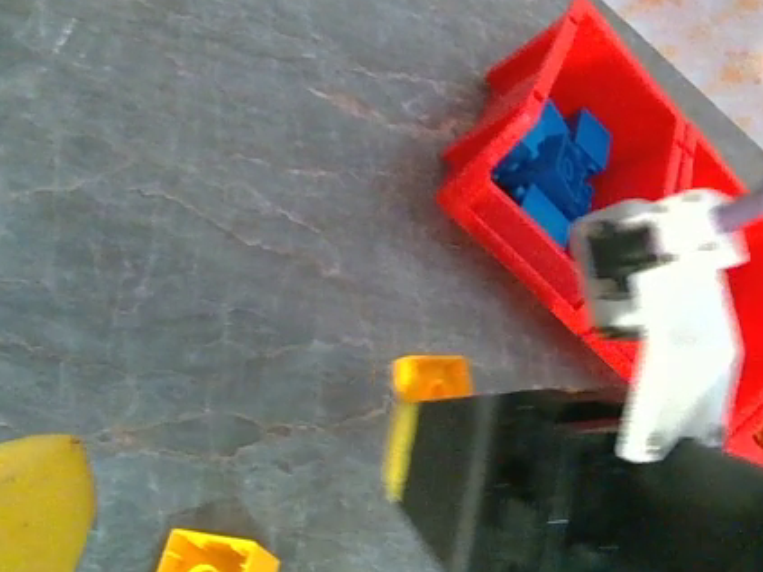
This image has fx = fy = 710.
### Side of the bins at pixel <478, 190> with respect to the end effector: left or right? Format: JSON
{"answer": "right"}

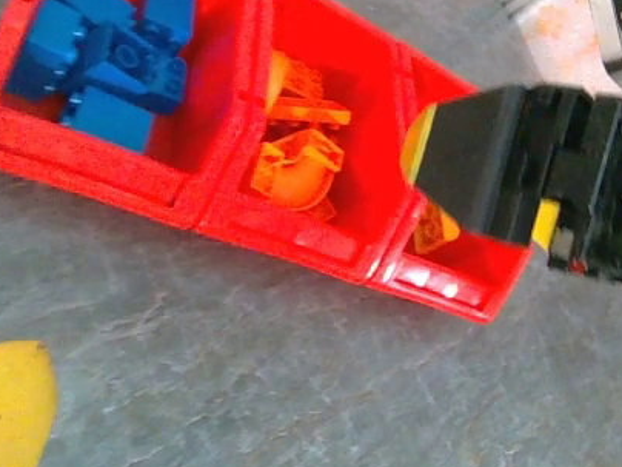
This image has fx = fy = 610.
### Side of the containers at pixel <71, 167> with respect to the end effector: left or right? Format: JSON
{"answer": "left"}

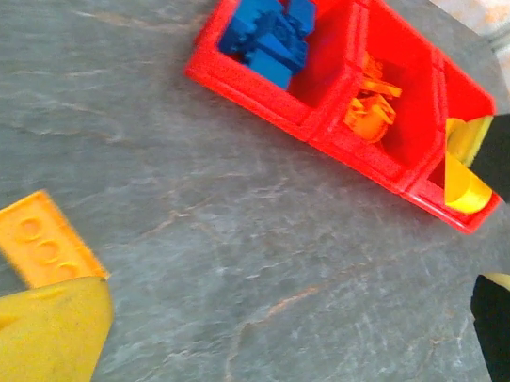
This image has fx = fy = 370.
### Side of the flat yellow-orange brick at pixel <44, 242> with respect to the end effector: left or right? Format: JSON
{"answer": "left"}

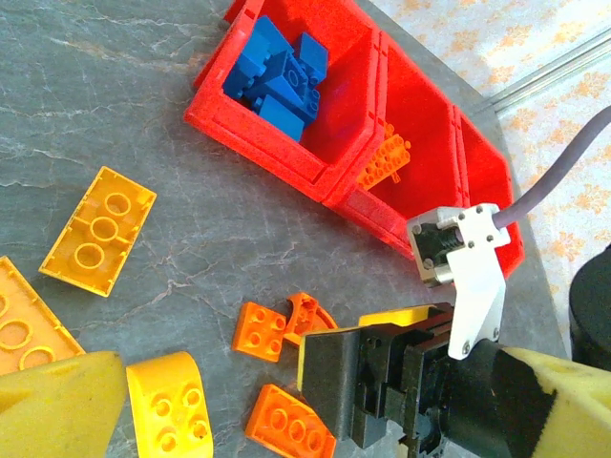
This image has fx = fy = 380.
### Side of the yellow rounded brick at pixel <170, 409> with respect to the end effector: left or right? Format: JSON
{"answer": "left"}

